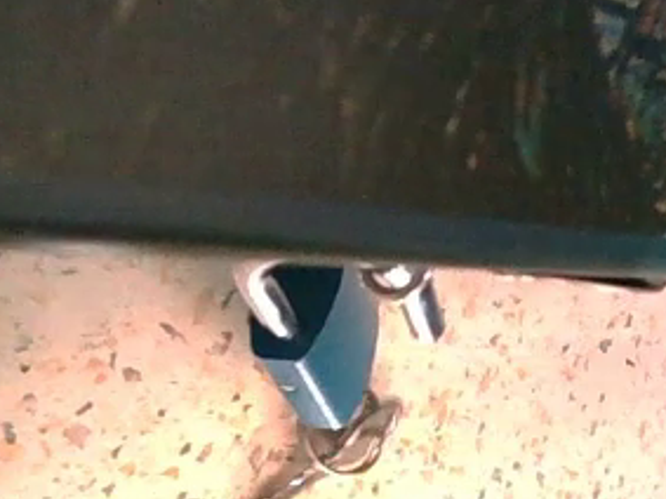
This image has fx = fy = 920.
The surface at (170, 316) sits 0.13 m from the camera.
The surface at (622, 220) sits 0.06 m from the camera.
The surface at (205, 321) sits 0.13 m from the camera.
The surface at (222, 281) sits 0.13 m from the camera.
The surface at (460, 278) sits 0.16 m from the camera.
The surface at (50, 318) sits 0.12 m from the camera.
